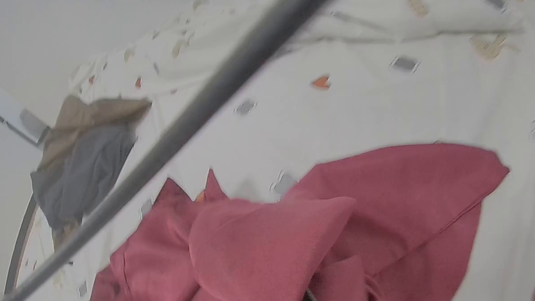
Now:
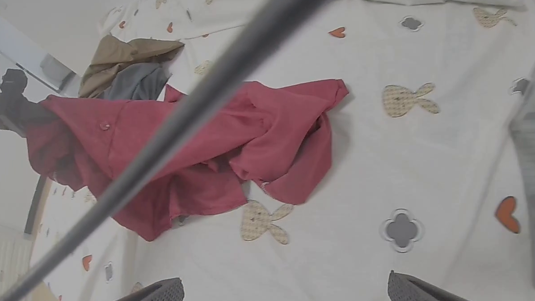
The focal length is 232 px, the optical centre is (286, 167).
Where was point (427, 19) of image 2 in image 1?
[422, 56]
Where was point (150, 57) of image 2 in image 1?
[115, 119]
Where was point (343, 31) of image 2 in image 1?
[326, 80]
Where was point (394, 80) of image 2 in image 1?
[397, 138]
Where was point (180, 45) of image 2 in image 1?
[148, 104]
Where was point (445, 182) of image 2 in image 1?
[476, 269]
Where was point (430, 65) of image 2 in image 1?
[436, 114]
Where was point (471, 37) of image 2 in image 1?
[475, 73]
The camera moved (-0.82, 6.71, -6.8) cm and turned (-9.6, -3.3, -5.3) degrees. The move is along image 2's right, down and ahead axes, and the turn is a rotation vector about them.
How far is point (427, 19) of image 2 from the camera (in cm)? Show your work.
Same point in image 1: (422, 56)
Lens distortion: too large to triangulate
Depth: about 34.0 cm
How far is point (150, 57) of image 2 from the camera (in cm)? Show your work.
Same point in image 1: (115, 119)
Lens distortion: too large to triangulate
Depth: about 59.9 cm
